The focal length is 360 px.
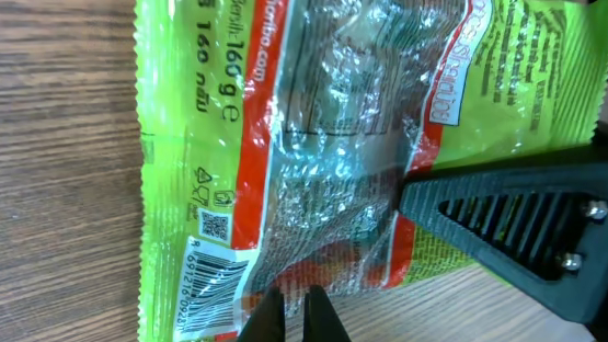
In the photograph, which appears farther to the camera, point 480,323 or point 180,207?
point 480,323

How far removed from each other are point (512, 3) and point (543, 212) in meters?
0.077

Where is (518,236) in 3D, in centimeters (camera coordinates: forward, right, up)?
(13.5, 8.1, -2.5)

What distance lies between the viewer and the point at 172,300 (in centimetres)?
11.1

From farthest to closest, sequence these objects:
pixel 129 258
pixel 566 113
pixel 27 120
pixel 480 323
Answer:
pixel 480 323 → pixel 566 113 → pixel 129 258 → pixel 27 120

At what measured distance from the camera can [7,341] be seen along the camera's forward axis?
0.100 metres

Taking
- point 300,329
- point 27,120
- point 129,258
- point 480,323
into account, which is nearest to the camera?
point 27,120

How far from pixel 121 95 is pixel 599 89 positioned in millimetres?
171

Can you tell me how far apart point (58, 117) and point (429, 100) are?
0.117 metres

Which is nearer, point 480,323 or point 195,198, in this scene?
point 195,198

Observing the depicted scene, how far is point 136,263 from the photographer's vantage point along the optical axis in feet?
0.372

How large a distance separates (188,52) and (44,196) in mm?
56

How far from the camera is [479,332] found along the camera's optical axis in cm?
28.2

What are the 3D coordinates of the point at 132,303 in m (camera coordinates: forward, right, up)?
(0.117, -0.058, -0.045)

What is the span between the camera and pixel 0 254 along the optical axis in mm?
92

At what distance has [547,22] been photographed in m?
0.139

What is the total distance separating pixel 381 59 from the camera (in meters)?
0.114

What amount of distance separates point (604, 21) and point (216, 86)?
5.91 inches

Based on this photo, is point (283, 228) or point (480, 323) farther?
point (480, 323)

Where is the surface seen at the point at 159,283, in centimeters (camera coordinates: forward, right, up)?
(11.0, -4.6, -3.5)

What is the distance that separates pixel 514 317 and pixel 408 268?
23.2 centimetres

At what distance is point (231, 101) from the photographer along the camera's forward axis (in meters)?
0.095

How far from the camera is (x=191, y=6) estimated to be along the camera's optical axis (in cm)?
8.4
